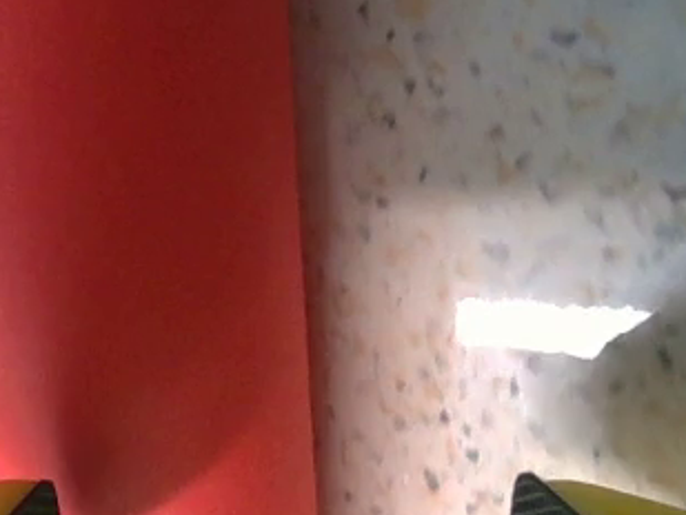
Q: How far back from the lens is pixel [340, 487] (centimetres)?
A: Roughly 13.2 centimetres
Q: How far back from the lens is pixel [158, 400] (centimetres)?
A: Roughly 8.5 centimetres
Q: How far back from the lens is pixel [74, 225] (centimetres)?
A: Roughly 7.4 centimetres
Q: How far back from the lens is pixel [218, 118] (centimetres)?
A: Roughly 7.7 centimetres
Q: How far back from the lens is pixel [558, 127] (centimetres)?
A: Roughly 8.8 centimetres
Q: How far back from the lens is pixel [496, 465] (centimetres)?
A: Roughly 11.3 centimetres
